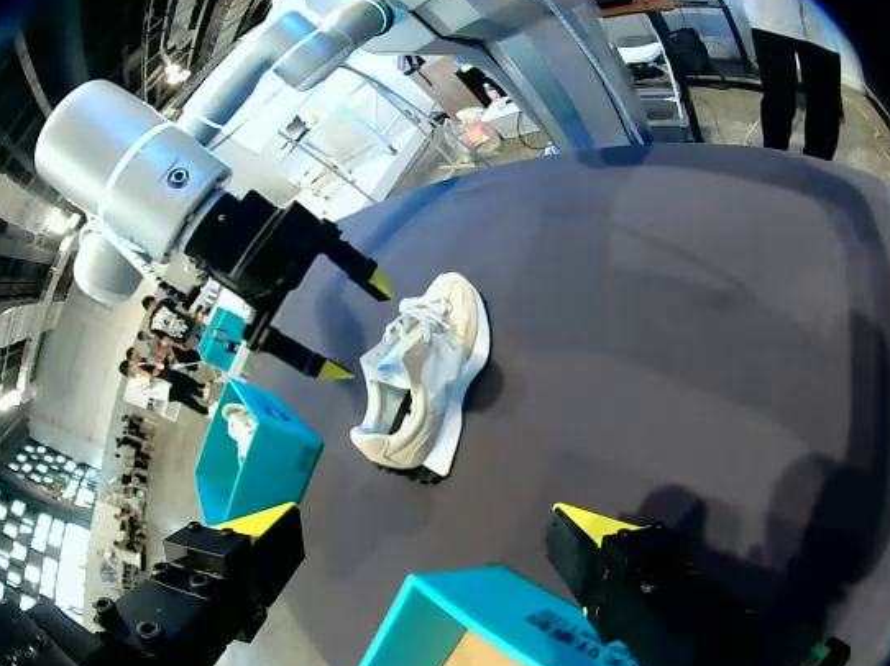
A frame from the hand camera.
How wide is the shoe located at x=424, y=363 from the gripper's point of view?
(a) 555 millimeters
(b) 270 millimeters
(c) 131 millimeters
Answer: (c)
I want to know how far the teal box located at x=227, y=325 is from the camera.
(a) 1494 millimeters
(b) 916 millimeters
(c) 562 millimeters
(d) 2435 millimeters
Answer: (a)
